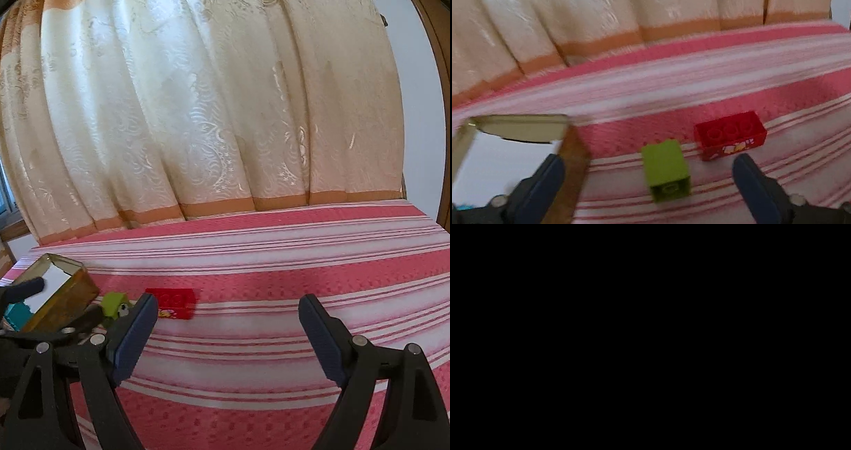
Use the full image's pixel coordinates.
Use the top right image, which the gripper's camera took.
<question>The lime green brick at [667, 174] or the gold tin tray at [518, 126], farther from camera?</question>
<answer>The gold tin tray</answer>
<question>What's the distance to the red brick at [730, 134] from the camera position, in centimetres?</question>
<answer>Approximately 17.6 cm</answer>
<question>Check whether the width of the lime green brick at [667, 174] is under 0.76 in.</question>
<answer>No</answer>
